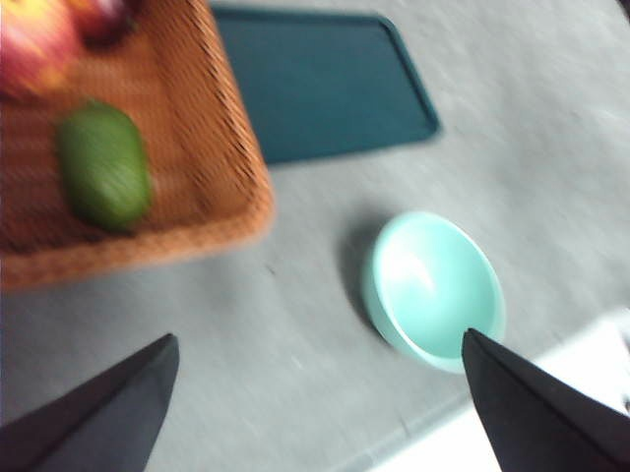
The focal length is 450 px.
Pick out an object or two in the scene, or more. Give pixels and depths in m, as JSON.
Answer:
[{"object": "dark-green avocado", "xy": [102, 178], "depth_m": 0.257}, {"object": "wicker basket", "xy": [212, 197], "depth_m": 0.332}]

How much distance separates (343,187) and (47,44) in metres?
0.25

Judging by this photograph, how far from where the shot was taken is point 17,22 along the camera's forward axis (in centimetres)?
25.0

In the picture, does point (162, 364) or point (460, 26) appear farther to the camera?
point (460, 26)

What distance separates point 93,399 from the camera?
3.41 inches

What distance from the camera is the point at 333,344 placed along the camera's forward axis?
1.164ft

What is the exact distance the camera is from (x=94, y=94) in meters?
0.33

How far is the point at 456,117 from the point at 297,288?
31.0 cm

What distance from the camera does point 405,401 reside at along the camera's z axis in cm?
36.6

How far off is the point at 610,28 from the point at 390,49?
608 mm

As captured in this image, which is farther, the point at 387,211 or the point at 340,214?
the point at 387,211

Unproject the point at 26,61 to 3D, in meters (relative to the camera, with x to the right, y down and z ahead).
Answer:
(-0.171, -0.101, 0.258)

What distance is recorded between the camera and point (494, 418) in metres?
0.10

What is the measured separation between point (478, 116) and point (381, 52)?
0.15 m

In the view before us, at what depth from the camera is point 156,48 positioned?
0.36m

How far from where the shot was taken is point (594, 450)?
7.1 cm

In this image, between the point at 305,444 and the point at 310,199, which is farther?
the point at 310,199

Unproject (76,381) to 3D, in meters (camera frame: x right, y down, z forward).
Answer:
(-0.148, 0.087, 0.271)
